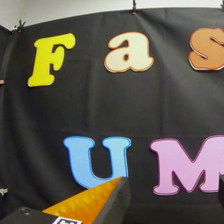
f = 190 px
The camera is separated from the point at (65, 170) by 88.0 cm.
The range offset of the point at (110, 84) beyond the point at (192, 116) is 12.8 cm.
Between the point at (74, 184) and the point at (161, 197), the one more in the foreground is the point at (161, 197).
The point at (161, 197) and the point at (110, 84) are 60.8 cm apart.
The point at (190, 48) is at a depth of 76.8 cm.
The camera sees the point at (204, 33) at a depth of 75.5 cm.
